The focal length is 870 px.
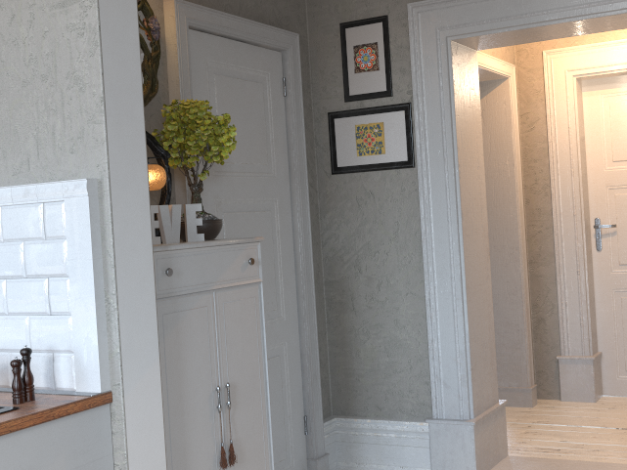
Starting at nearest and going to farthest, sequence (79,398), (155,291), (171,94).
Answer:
1. (79,398)
2. (155,291)
3. (171,94)

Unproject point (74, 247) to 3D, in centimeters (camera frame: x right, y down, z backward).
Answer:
(-73, 4, -278)

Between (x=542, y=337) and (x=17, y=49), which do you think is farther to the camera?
(x=542, y=337)

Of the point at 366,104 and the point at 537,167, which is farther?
the point at 537,167

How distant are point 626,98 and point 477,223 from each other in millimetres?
1962

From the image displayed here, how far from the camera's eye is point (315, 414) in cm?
444

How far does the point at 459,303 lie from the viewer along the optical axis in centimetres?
425

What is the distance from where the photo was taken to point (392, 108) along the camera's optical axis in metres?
4.40

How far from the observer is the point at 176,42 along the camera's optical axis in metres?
3.66

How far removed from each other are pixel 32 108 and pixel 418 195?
205cm

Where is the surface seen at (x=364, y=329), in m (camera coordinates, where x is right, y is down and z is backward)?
(0.27, 0.50, -4.56)

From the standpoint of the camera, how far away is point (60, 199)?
280cm

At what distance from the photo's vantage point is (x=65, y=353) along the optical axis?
2.83 meters

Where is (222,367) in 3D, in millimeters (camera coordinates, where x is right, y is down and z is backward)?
(-331, 489, -3248)

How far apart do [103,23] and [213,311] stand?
42.6 inches

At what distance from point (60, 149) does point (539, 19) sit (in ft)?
7.51

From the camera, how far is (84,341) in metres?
2.77

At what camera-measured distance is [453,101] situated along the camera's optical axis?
423 cm

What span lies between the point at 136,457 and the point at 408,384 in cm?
194

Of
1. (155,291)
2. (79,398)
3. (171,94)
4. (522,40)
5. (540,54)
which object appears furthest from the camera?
(540,54)

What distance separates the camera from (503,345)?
18.9 ft

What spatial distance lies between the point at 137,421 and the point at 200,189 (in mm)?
1007

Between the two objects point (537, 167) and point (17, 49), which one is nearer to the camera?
point (17, 49)
